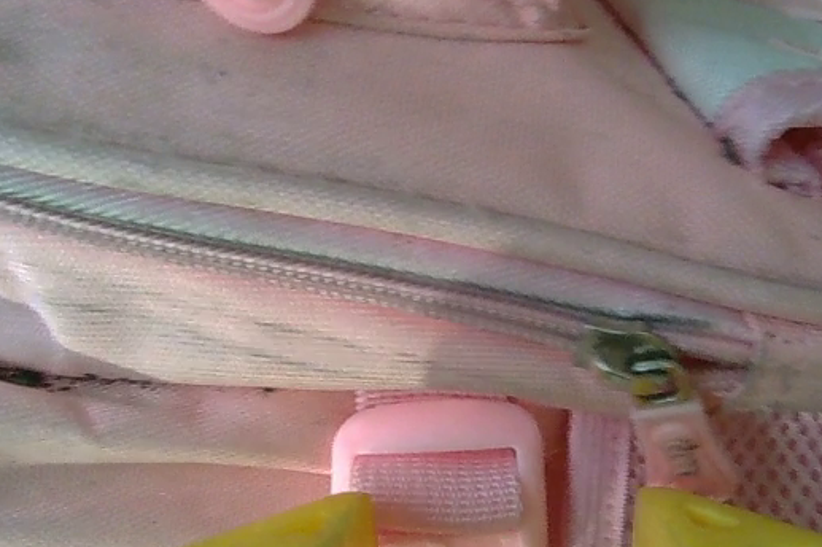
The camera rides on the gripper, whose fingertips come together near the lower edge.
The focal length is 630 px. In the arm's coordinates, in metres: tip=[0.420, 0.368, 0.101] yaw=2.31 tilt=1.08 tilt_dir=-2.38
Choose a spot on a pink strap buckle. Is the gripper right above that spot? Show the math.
Pink strap buckle: pixel (442, 523)
Spot straight below the gripper: (503, 523)
Error right in the picture: about -0.008 m
Error up in the picture: about 0.000 m
Picture right, in the arm's axes = (cos(yaw), sin(yaw)) = (cos(2.31), sin(2.31)) = (-0.674, 0.739)
Picture up, in the arm's axes = (-sin(yaw), cos(yaw)) = (-0.739, -0.674)
Move = error right * picture right + error up * picture up = -0.008 * (-0.674, 0.739) + 0.000 * (-0.739, -0.674) = (0.005, -0.006) m
Goal = tip + move = (0.420, 0.368) + (0.005, -0.006) = (0.425, 0.362) m
Length of the move = sqrt(0.005^2 + (-0.006)^2) = 0.008 m
Lined up (within 0.02 m)? 0.008 < 0.02, so yes
